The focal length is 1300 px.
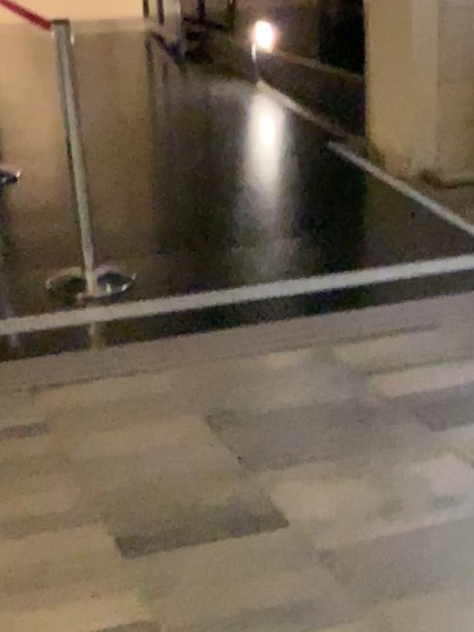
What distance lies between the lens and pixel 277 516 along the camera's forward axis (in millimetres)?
3388

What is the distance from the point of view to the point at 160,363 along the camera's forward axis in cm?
460

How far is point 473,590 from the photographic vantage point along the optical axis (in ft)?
9.70

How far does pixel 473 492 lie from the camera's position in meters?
3.46

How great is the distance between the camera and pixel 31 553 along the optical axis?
3271 millimetres
